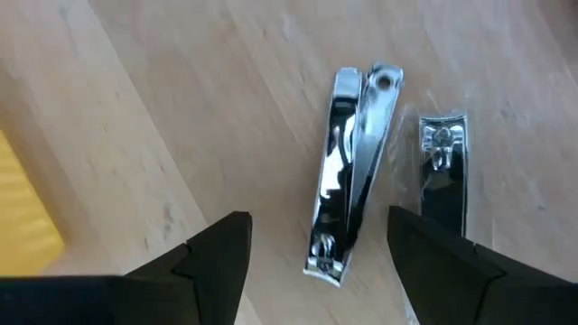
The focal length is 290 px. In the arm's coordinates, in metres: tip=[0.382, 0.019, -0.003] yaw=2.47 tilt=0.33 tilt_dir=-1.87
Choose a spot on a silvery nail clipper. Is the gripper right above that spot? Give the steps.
Silvery nail clipper: at (348, 171)
Going straight down, the gripper lands at: (318, 216)
Error right in the image: about 0.011 m
Error up in the image: about 0.017 m
Image right, in the arm's axes = (cos(yaw), sin(yaw)) = (cos(2.47), sin(2.47)) = (-0.783, 0.622)
Image up, in the arm's axes = (-sin(yaw), cos(yaw)) = (-0.622, -0.783)
Move = error right * image right + error up * image up = 0.011 * (-0.783, 0.622) + 0.017 * (-0.622, -0.783) = (-0.019, -0.006) m
New position = tip + move = (0.382, 0.019) + (-0.019, -0.006) = (0.363, 0.013) m
Length of the move = sqrt((-0.019)^2 + (-0.006)^2) = 0.01992 m
Lined up (within 0.02 m)? 0.01992 < 0.02, so yes
